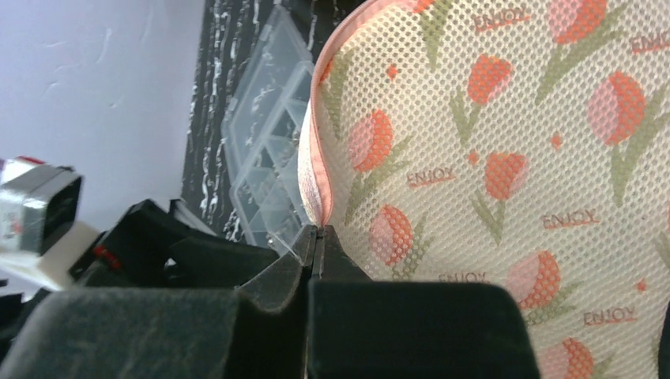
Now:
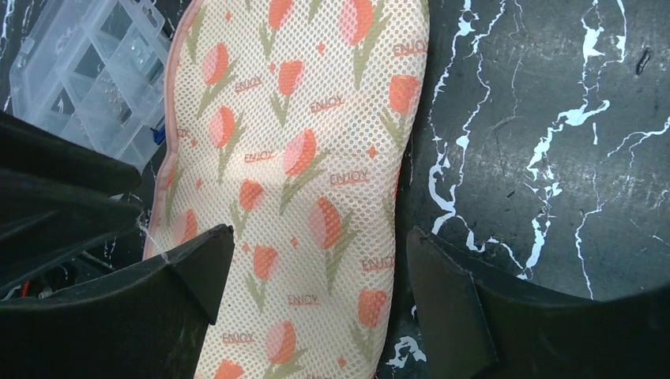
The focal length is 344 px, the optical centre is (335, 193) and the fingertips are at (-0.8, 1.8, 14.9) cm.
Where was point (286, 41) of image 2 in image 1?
[497, 124]
